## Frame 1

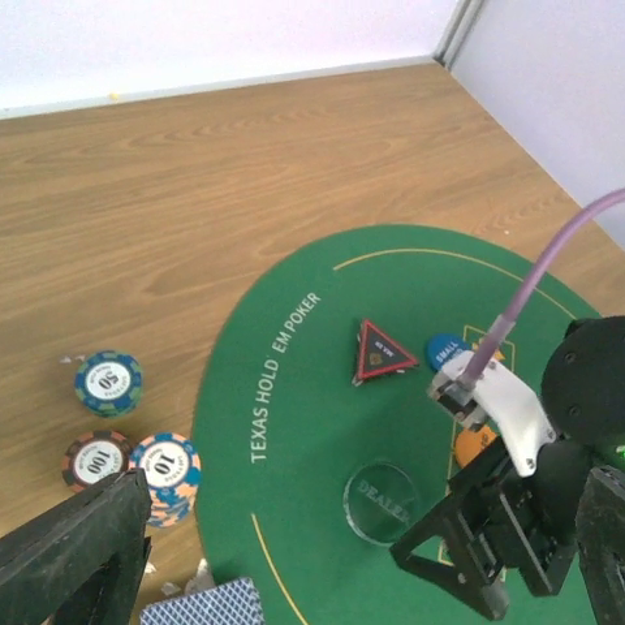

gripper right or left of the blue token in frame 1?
Left
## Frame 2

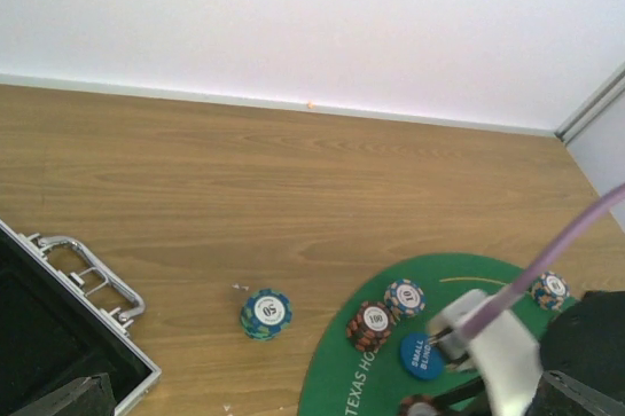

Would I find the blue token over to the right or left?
Right
